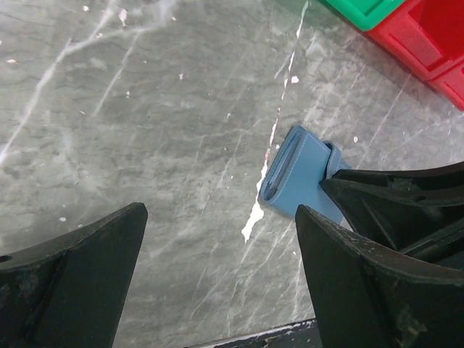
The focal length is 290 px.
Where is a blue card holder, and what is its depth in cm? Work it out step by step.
Position in the image: (307, 159)
Edges: (293, 217), (331, 142)
Size in pixels = √((331 − 293)² + (217 − 142)²) = 84 px
Physical size ≈ 8.0 cm
Depth = focal length × physical size ÷ size in pixels = 290 × 8.0 ÷ 84 = 27.6 cm
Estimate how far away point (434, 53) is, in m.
0.276
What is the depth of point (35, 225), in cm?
17.1
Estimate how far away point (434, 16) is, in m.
0.305
